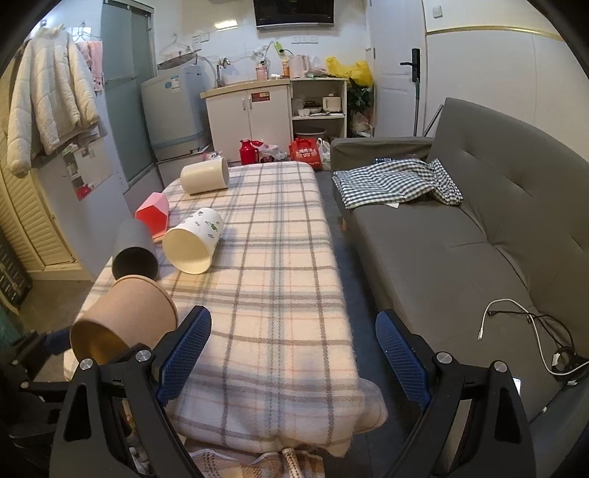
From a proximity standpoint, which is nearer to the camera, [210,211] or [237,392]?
[237,392]

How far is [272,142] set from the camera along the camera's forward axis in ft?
5.97

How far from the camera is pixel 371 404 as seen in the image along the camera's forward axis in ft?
0.59

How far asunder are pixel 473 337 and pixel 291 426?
45.8cm

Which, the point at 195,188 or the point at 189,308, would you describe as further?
the point at 195,188

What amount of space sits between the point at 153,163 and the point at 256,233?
2.02 meters

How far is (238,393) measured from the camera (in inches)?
6.59

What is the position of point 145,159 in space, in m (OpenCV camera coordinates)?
(-1.333, -0.790, 1.605)

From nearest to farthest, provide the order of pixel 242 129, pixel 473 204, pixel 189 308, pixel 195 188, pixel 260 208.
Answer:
pixel 189 308, pixel 260 208, pixel 195 188, pixel 473 204, pixel 242 129

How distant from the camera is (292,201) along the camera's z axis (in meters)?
0.42

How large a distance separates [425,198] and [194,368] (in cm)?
93.7

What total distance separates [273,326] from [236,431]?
116mm

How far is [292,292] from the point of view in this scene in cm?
25.8

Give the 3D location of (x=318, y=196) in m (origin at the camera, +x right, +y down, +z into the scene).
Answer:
(0.046, -0.099, 0.432)

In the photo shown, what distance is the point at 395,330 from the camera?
89 millimetres

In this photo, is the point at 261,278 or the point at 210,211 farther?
the point at 210,211

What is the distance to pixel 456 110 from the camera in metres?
0.69

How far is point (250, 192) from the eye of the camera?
462 mm

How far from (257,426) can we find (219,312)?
134mm

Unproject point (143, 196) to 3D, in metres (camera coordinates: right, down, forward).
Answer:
(-1.285, -0.432, 1.580)

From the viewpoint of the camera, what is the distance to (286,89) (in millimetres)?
1532

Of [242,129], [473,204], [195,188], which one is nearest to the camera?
[195,188]

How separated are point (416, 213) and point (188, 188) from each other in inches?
28.74
